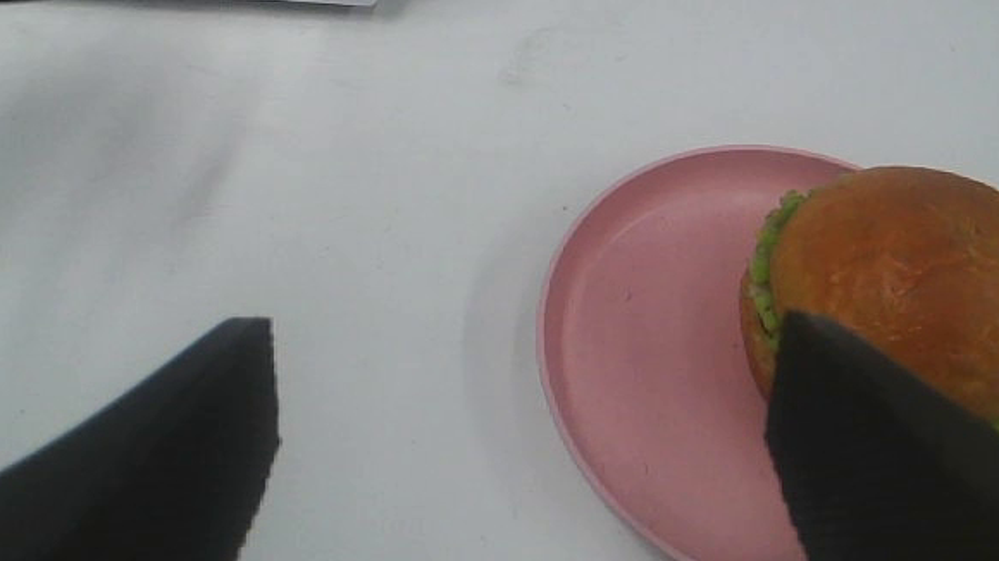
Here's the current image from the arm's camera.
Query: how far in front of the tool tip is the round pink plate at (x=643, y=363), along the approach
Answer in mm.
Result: 218 mm
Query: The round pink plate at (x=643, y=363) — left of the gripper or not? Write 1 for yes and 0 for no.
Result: 0
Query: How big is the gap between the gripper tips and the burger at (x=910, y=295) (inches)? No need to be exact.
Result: 8 in
